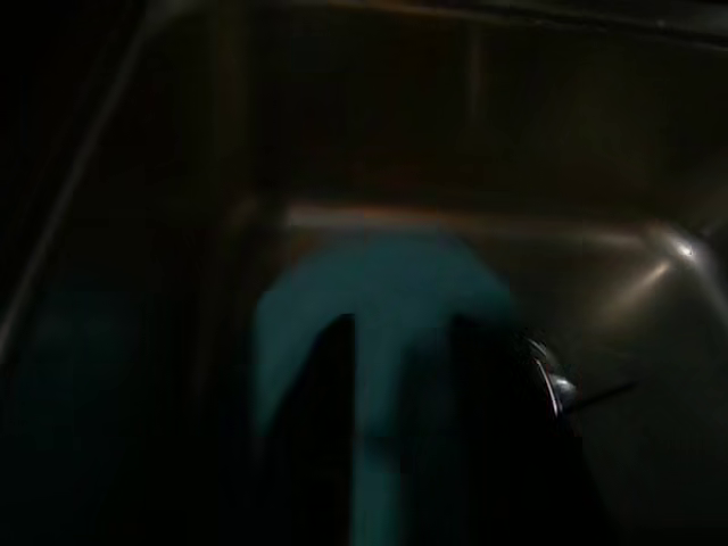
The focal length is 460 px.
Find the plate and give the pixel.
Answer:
(393, 284)

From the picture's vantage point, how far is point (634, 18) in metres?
0.260

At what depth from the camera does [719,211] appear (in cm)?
37.2

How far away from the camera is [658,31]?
10.44 inches

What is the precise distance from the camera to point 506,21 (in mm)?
260

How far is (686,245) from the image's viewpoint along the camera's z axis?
39.9cm

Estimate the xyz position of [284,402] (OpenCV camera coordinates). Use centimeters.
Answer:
(-1.4, 2.3, 8.0)

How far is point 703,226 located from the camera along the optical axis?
38.7cm

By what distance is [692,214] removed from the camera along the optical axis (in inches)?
15.09

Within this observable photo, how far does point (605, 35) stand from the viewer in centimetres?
26.6
